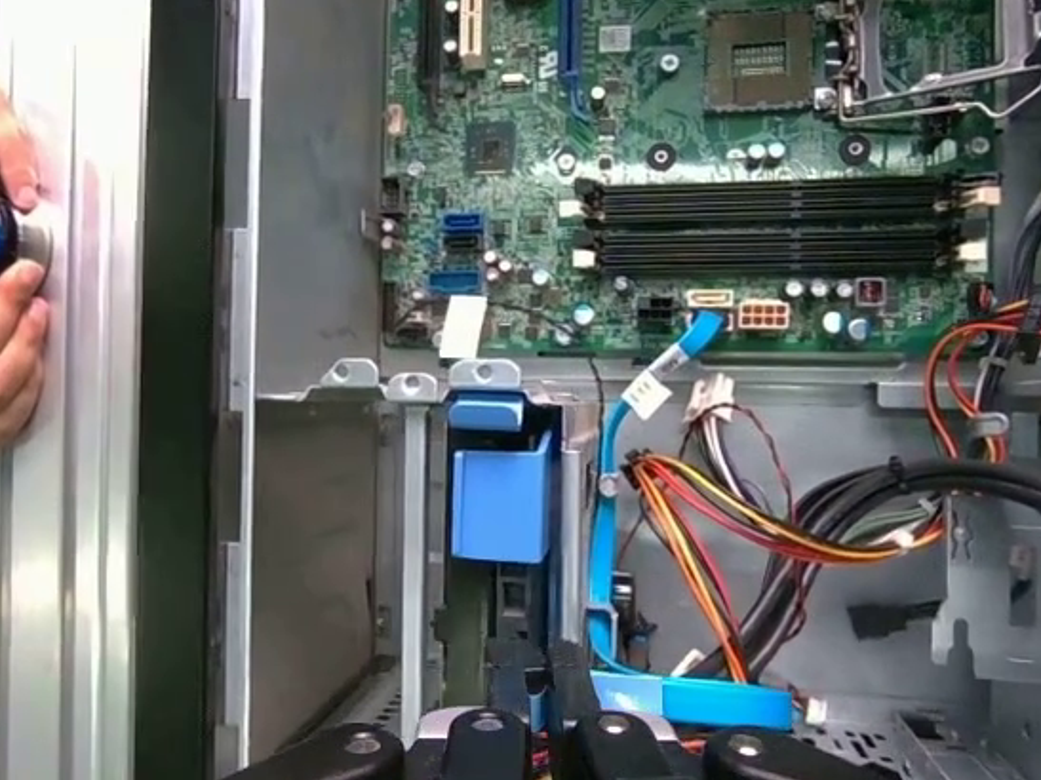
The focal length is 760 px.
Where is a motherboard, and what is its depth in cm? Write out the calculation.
Position in the image: (659, 120)
Edges: (385, 138), (996, 138)
Size in the image = 996 - 385 = 611 px
Physical size: about 24.4 cm
Depth = focal length * physical size / size in the image = 760 * 24.4 / 611 = 30.4 cm
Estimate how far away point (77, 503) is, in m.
0.385
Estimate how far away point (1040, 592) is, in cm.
24.2
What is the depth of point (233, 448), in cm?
18.4
